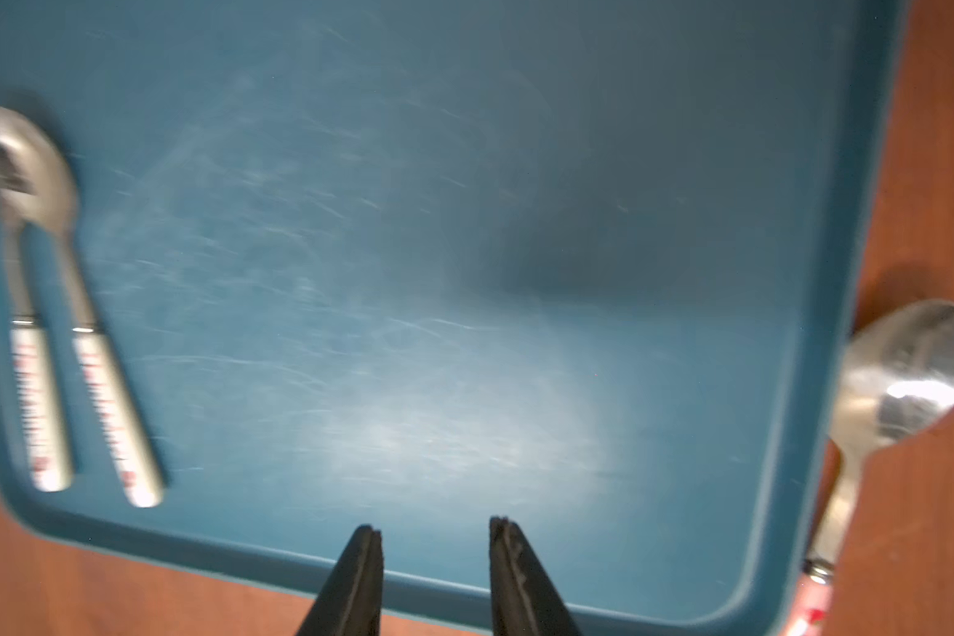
Question: where's the spoon seen at (31,162) from the tool tip, lateral vertical and depth
A: right 185 mm, down 62 mm and forward 129 mm B: left 185 mm, down 62 mm and forward 129 mm C: left 185 mm, up 62 mm and forward 129 mm D: right 185 mm, up 62 mm and forward 129 mm
Answer: C

